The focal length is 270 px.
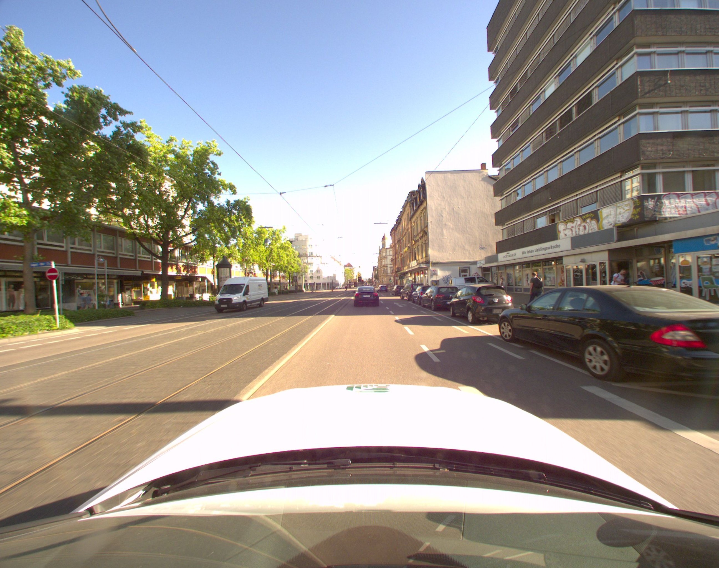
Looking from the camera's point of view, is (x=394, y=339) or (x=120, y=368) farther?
(x=394, y=339)

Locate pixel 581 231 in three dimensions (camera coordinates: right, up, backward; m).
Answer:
(13.65, 3.16, -16.92)

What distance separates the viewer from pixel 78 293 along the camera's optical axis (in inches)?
993

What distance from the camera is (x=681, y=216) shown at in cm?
1306

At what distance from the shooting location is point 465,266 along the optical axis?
113 ft

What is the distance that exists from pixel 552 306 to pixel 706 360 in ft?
7.51

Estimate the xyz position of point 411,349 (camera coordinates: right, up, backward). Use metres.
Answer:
(1.19, -1.67, -6.83)

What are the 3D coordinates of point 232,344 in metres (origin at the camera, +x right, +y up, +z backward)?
(-3.80, -1.76, -7.72)

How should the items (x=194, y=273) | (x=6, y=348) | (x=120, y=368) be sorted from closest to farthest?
(x=120, y=368) → (x=6, y=348) → (x=194, y=273)

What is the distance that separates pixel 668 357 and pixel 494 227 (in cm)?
3460

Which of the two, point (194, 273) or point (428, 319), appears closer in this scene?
point (428, 319)

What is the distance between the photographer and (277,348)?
22.8ft

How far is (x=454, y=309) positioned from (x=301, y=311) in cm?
896

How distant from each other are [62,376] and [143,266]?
30.7m

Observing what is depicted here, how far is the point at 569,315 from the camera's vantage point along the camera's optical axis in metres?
5.03

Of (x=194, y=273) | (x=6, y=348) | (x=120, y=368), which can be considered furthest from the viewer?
(x=194, y=273)

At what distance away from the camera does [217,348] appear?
7420 millimetres

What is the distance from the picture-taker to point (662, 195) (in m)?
13.1

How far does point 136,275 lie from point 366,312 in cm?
3325

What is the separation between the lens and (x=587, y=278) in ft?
57.4

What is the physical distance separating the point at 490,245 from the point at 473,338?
3010 centimetres

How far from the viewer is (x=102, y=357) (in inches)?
269
